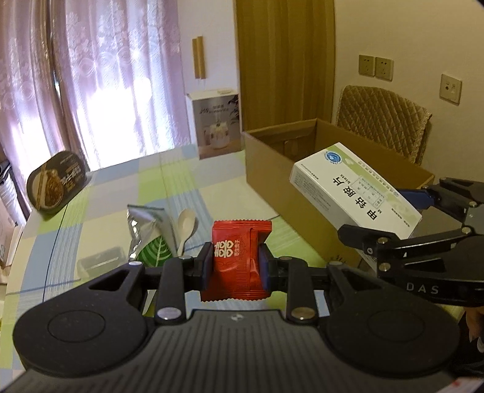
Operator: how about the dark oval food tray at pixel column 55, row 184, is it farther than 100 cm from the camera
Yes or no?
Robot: No
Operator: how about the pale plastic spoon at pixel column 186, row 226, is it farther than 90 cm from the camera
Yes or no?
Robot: No
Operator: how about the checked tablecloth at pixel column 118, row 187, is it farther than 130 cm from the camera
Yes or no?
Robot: No
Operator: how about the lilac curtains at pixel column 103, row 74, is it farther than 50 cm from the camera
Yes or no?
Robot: Yes
